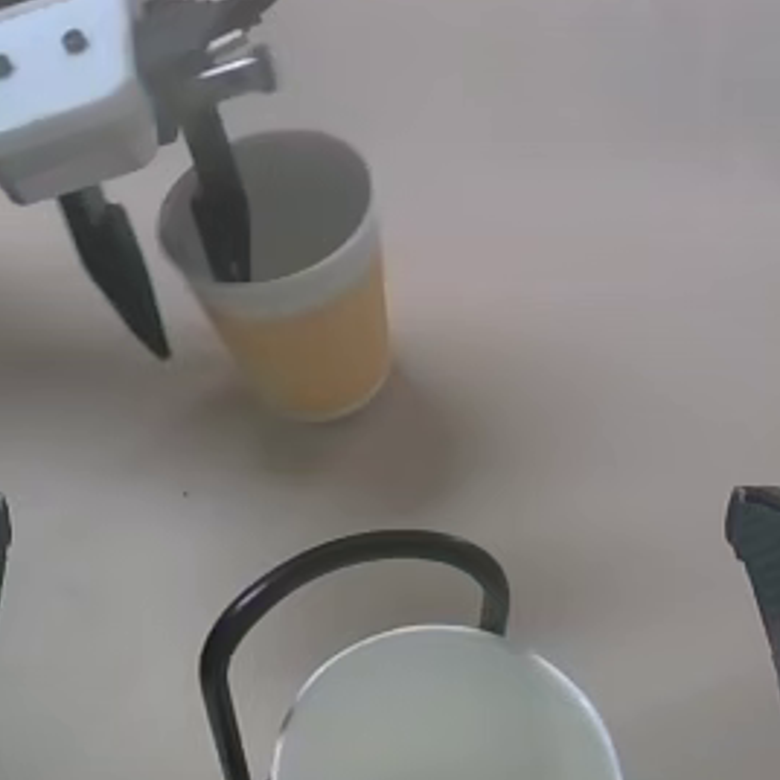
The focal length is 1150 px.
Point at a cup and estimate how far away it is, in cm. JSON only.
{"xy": [307, 327], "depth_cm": 36.9}
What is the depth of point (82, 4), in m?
0.279
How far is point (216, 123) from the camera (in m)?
0.345
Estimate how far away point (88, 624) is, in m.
0.374
